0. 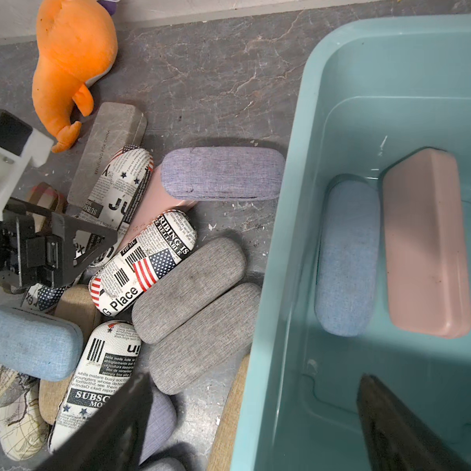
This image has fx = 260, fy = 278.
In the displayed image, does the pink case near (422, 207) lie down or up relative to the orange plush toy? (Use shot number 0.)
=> down
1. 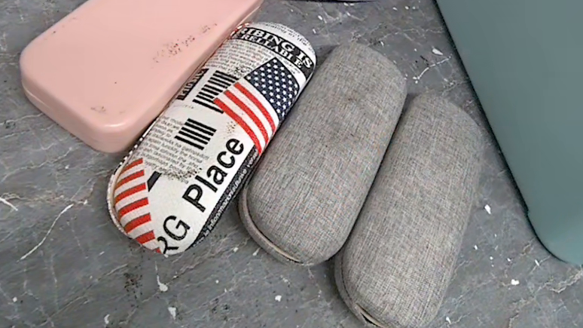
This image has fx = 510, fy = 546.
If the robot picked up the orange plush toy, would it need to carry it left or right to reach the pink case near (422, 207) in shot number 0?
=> right
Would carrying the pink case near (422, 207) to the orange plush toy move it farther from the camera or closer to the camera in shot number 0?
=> farther
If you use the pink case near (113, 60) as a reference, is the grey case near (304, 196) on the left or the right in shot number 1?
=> right
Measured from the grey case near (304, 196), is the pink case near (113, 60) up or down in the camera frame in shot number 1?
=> up
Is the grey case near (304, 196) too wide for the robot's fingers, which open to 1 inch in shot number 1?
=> yes
